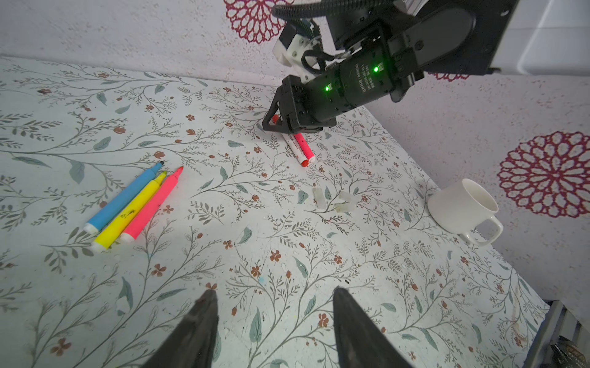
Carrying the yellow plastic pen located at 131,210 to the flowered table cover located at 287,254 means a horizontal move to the right in the frame.
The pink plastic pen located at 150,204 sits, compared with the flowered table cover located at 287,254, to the left in the photo.
